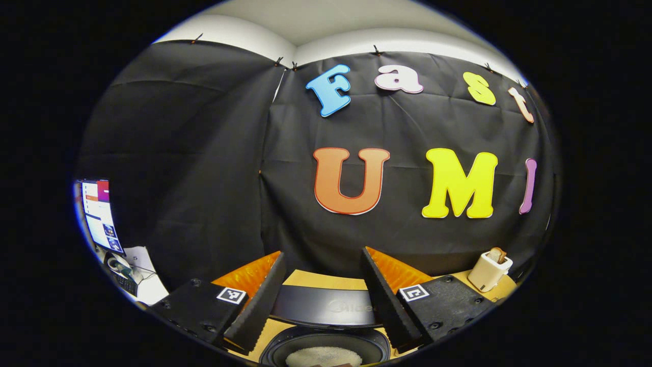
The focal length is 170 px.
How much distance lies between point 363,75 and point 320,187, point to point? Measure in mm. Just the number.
642
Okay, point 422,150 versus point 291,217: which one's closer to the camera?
point 422,150
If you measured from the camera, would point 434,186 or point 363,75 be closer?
point 434,186
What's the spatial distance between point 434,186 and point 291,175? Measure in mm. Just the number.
558
